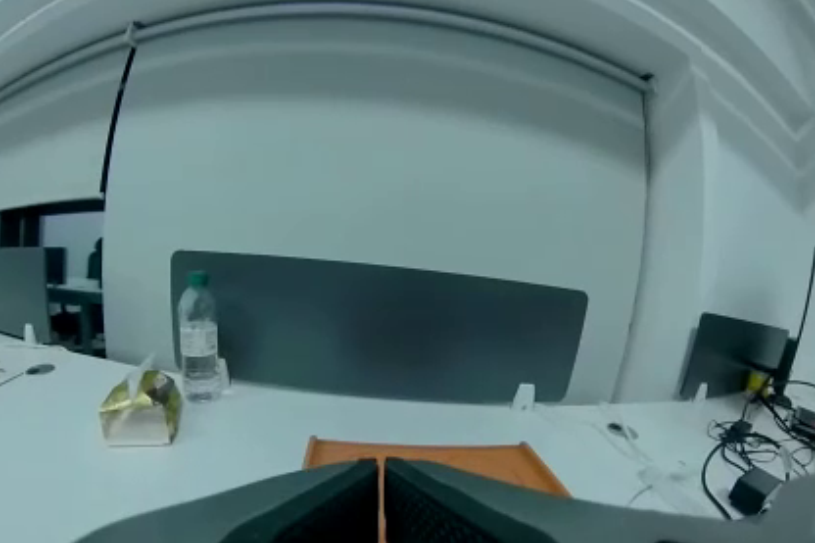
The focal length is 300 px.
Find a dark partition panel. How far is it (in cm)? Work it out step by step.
Pixel: (373, 326)
Edge pixels: (367, 396), (380, 265)
Size in pixels = √((380 - 367)² + (396 - 265)²) = 132 px
Actual size ≈ 25.4 cm
Distance from the camera = focal length × actual size / size in pixels = 300 × 25.4 / 132 = 57.7 cm
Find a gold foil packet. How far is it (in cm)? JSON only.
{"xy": [140, 410], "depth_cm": 32.9}
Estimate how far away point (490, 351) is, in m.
0.55
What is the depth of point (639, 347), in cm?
79.4
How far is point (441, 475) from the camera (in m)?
0.09
